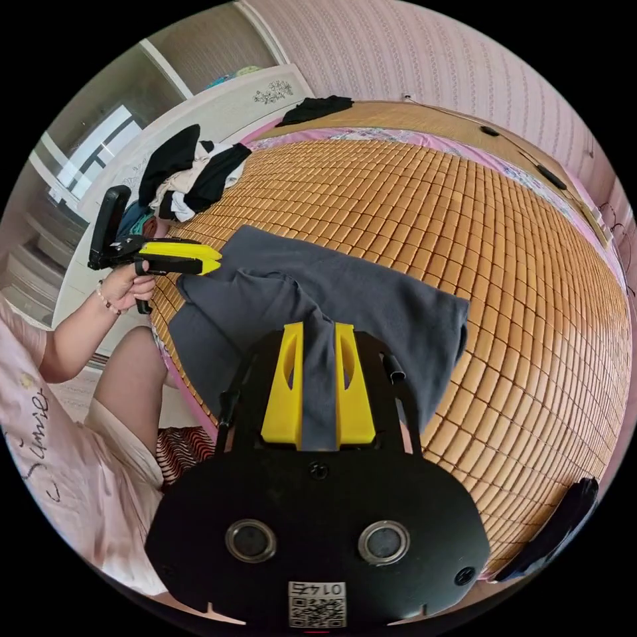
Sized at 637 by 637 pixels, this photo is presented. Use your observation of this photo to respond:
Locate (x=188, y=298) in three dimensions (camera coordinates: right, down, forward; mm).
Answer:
(-259, -52, 312)

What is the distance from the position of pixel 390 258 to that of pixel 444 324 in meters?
0.122

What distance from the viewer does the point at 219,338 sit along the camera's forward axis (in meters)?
0.266

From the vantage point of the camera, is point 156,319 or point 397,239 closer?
point 397,239

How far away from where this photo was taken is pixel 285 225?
32.7 centimetres

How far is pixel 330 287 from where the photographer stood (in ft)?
0.798

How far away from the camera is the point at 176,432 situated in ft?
1.142

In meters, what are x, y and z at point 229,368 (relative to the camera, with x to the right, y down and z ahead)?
(-0.130, 0.063, 0.245)

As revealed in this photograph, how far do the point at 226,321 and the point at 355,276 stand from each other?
0.203 meters

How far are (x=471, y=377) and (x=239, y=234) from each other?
44.9cm

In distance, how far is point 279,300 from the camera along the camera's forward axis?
0.249 meters

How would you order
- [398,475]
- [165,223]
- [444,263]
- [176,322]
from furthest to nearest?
[165,223]
[176,322]
[444,263]
[398,475]

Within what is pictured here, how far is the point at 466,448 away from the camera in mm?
135

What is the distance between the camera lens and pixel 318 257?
0.267m

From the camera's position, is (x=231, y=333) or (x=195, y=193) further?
(x=195, y=193)

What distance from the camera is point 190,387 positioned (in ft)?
0.849

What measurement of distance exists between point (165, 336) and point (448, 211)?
0.605 metres

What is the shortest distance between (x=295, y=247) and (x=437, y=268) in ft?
0.715

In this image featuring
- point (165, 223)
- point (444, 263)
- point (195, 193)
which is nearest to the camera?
point (444, 263)

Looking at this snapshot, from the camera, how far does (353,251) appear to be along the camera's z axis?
26.3cm

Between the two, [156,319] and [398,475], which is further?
[156,319]

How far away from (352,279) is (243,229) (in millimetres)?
261

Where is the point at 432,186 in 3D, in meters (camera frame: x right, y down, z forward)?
(0.222, -0.269, 0.264)
